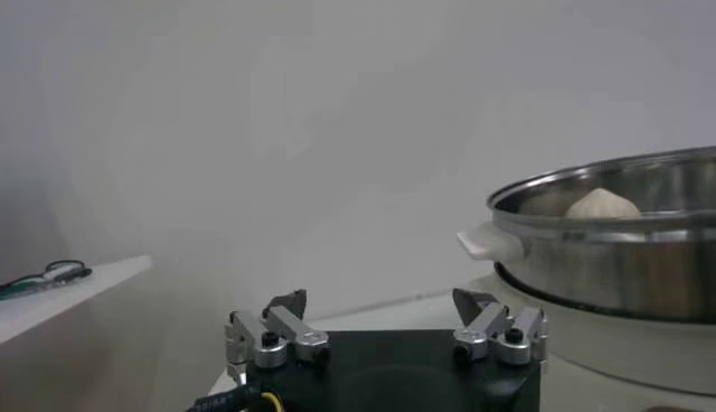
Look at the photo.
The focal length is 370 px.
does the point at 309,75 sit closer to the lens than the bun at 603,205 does nope
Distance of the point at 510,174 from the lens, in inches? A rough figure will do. 27 in
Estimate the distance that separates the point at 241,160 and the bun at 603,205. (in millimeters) 562 mm
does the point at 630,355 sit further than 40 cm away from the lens nope
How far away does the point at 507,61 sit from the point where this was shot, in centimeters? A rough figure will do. 65 cm
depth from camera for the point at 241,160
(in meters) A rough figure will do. 0.68 m
